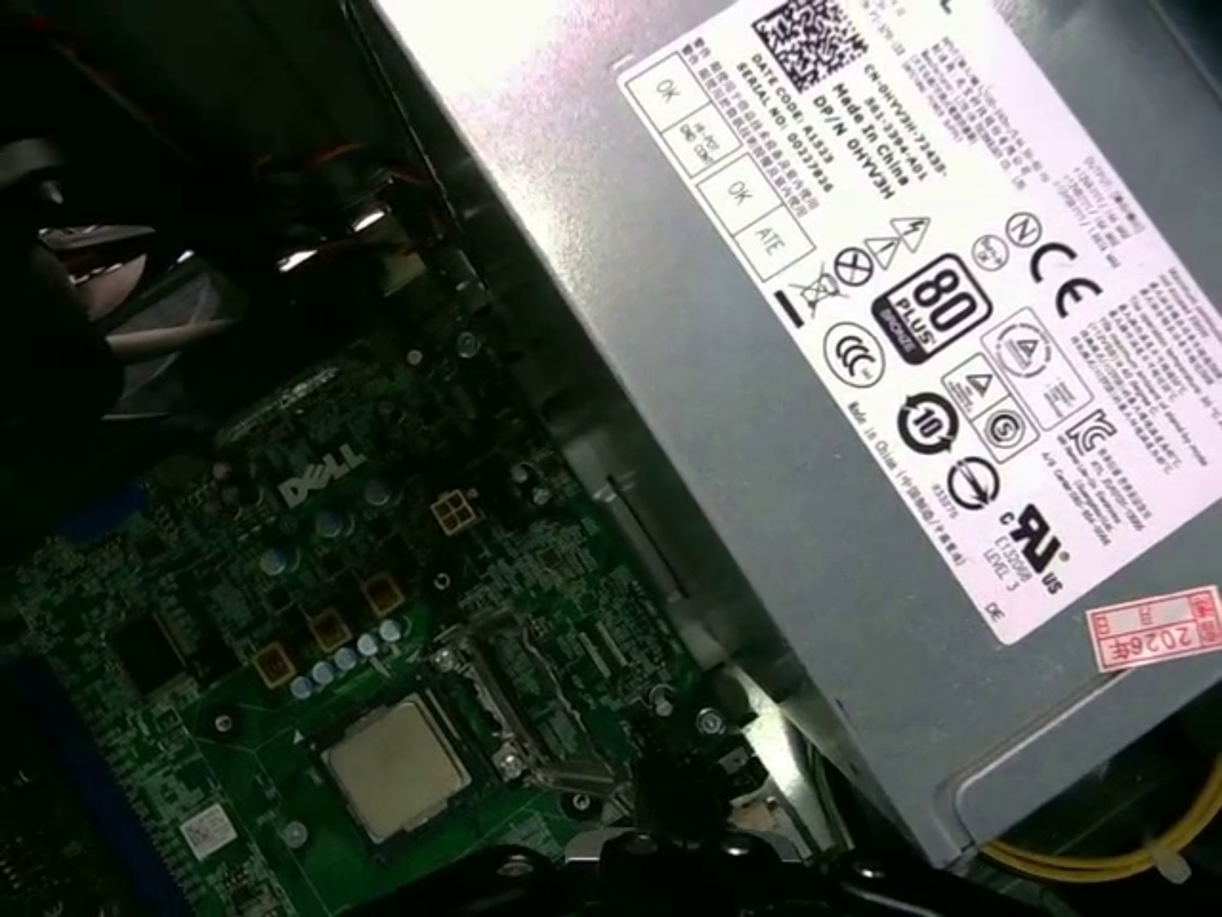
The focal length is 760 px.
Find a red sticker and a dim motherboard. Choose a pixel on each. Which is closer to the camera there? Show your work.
Red sticker: pixel (1177, 625), depth ~ 8.3 cm
Dim motherboard: pixel (358, 648), depth ~ 21.8 cm
Comparison: 8.3 < 21.8
Closer: red sticker
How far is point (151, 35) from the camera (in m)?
0.116
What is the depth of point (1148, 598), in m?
0.083
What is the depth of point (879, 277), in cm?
8.5
